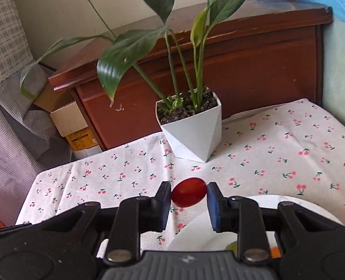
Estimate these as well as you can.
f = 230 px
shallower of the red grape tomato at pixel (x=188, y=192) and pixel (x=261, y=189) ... red grape tomato at pixel (x=188, y=192)
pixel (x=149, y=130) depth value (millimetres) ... 423
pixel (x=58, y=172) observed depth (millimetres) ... 430
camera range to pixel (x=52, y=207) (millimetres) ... 350
